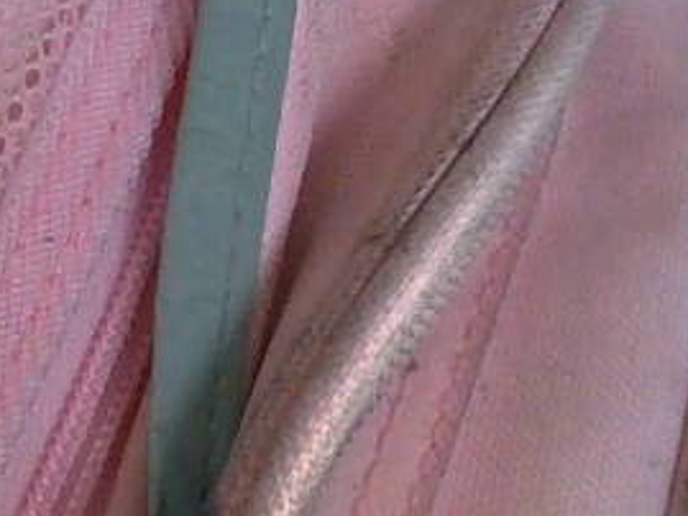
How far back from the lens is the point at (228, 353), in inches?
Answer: 3.6 inches
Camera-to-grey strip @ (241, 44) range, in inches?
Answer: 3.8 inches
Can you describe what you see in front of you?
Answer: I see a close-up of pink fabric with folds, seams and stitching. A flat grey-green strip and a shiny silvery trim run across it, and there is a bit of mesh at one edge.
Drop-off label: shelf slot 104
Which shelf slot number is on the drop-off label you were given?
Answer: The drop-off label says shelf slot 104.
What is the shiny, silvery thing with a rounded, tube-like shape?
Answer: It looks like a piece of shiny piping or trim sewn along pink fabric.
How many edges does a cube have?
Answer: Twelve edges
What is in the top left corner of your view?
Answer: It is a piece of pale pink mesh with small holes in it.
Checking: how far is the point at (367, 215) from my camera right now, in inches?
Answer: 3.8 inches
